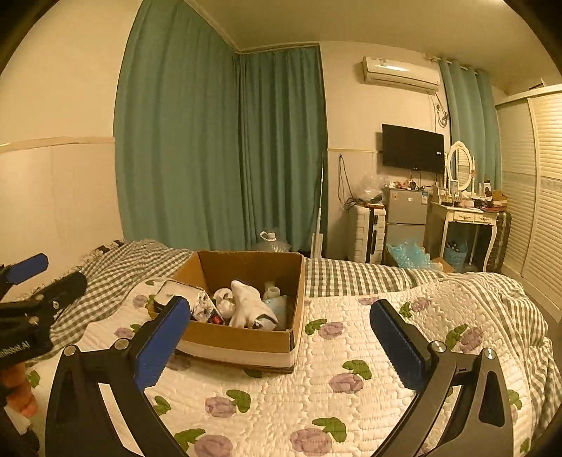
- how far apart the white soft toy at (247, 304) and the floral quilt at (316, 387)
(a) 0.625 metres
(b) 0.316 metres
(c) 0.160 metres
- (c)
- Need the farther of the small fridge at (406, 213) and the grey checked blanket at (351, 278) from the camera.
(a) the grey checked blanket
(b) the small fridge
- (b)
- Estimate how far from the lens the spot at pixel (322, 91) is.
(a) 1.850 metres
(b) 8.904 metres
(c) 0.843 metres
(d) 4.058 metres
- (a)
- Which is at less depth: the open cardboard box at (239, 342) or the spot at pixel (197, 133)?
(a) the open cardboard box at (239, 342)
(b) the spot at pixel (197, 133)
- (a)
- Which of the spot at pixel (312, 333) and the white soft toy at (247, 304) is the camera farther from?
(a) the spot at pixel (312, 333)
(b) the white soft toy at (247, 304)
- (a)
